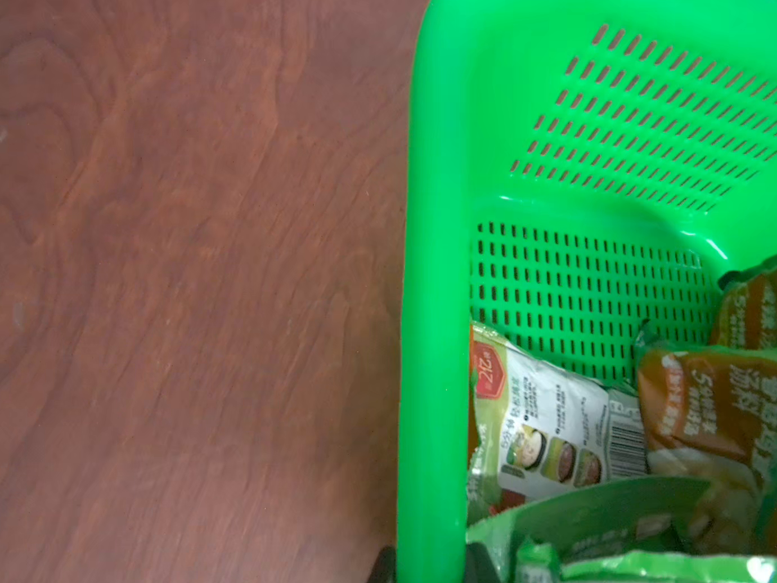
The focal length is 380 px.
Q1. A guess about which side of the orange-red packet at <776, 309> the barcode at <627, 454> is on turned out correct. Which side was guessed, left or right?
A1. Left.

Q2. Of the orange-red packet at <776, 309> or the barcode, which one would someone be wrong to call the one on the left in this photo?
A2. The orange-red packet.

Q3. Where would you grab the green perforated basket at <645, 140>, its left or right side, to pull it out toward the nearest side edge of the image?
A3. Right.

